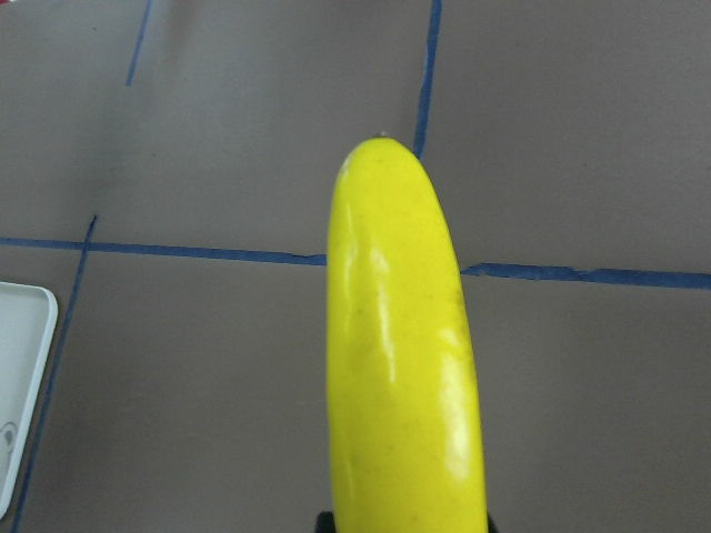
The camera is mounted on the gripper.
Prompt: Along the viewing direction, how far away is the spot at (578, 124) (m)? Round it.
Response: Roughly 0.38 m from the viewpoint.

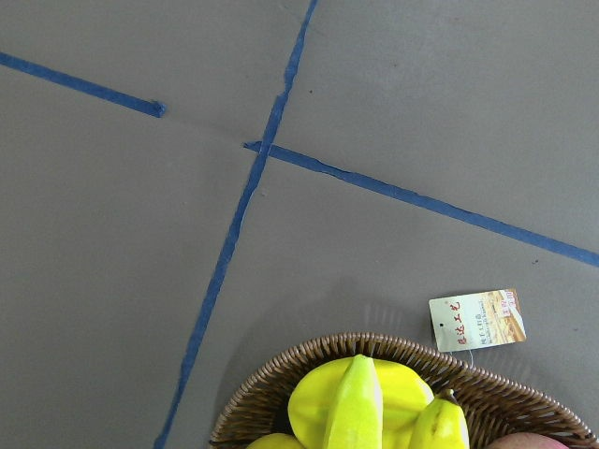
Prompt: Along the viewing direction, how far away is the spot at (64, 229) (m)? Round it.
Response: Roughly 0.36 m from the viewpoint.

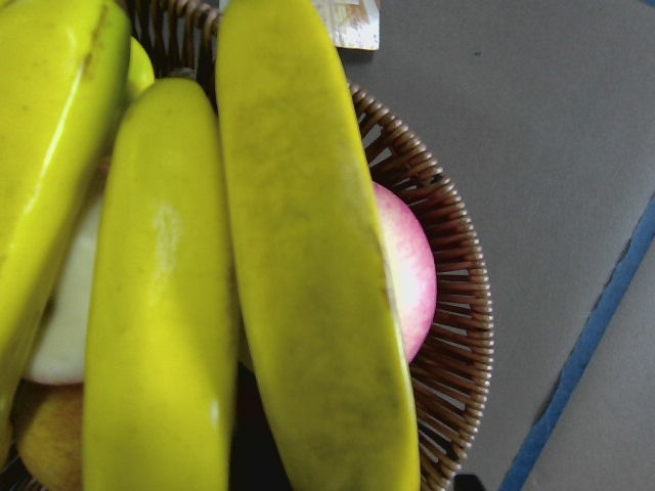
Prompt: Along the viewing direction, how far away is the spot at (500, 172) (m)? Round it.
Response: Roughly 0.22 m from the viewpoint.

